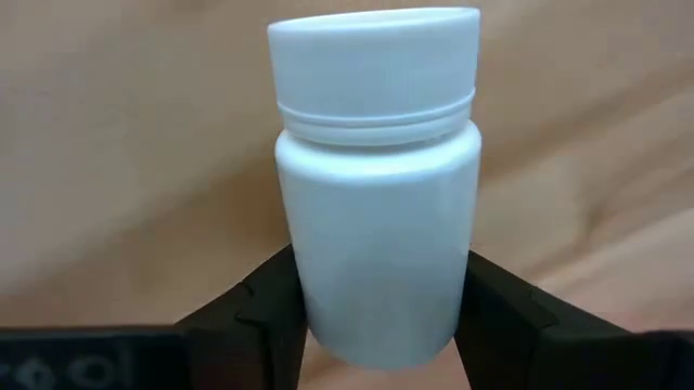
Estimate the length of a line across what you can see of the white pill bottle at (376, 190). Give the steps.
Actual size ≈ 3.7 cm
Edges: (283, 196), (477, 184)
Apparent size = √((477 − 283)² + (196 − 184)²) = 194 px
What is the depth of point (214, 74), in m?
0.088
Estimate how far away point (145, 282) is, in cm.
10.9
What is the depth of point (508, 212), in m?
0.114
